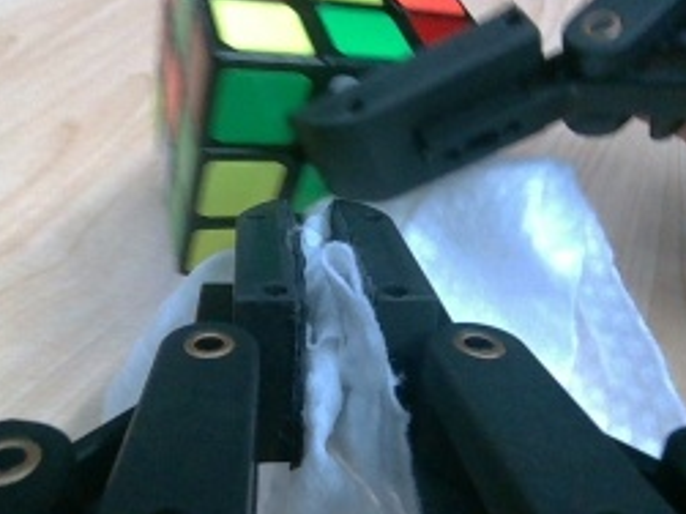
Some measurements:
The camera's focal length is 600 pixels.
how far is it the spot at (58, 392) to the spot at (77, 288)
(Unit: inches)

1.4in

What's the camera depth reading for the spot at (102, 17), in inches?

10.3in

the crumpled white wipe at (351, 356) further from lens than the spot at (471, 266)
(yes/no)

no

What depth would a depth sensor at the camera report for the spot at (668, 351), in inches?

8.2in

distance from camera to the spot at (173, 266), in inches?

7.5in

